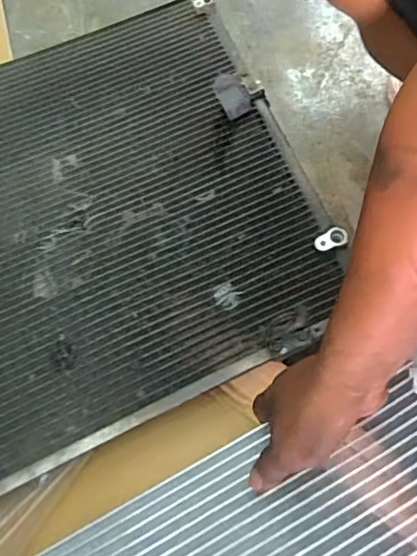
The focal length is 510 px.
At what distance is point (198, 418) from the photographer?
662mm

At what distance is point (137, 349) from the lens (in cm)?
61.4

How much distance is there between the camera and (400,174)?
1.004 feet

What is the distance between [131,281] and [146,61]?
31.9 centimetres

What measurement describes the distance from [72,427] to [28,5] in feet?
2.003

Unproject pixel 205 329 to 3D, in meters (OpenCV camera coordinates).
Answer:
(0.001, 0.050, 0.614)

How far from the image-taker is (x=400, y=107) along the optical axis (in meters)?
0.293

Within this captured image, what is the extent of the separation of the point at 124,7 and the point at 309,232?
0.468 metres

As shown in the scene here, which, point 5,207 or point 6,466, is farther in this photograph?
point 5,207

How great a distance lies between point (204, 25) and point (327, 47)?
0.189m

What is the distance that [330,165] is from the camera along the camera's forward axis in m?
0.694

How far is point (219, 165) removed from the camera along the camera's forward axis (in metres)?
0.662

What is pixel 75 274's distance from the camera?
0.648 m

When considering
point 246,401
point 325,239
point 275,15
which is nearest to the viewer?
point 325,239

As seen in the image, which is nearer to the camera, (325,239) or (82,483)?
(325,239)

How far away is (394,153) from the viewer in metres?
0.305

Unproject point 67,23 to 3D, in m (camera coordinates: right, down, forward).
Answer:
(-0.218, -0.397, 0.758)

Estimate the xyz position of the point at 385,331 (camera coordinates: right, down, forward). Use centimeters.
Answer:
(12.5, 3.4, 36.4)

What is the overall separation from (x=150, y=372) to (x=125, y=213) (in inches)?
7.63

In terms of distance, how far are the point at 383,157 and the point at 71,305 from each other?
43.6 centimetres

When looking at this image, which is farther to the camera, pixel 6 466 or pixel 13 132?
pixel 13 132

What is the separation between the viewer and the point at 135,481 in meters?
0.643

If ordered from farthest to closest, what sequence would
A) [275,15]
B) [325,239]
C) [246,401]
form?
[275,15] → [246,401] → [325,239]
